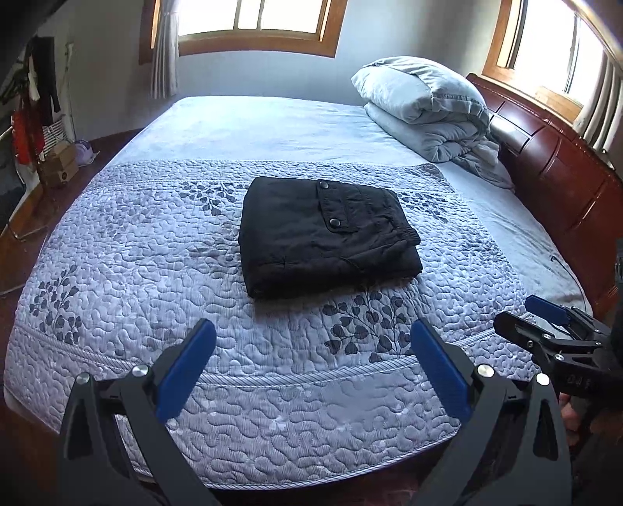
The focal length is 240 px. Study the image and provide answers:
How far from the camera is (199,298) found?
1.103 feet

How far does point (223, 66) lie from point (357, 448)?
7.361 ft

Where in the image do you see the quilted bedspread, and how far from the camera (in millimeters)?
(129, 249), 368 millimeters

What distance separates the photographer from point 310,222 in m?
0.39

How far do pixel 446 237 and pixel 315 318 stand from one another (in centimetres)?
42.0

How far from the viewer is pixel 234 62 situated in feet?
4.48

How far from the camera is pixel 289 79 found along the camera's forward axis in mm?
1570

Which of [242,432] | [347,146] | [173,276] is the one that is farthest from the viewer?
[347,146]

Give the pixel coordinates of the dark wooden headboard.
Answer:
(565, 164)

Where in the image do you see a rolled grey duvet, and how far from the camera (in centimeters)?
(428,105), 81.3 centimeters

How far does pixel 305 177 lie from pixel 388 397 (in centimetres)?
58.8

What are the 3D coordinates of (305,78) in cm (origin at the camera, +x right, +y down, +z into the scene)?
(-6.6, -147.3, 158.5)

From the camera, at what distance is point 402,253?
0.40 m

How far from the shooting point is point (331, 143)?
2.878 ft

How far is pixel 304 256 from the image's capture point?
13.02 inches

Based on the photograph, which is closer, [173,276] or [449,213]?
[173,276]

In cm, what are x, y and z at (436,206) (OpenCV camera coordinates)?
(37.7, -15.2, 65.8)

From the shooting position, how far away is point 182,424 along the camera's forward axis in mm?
211

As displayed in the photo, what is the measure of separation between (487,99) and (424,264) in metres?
1.62
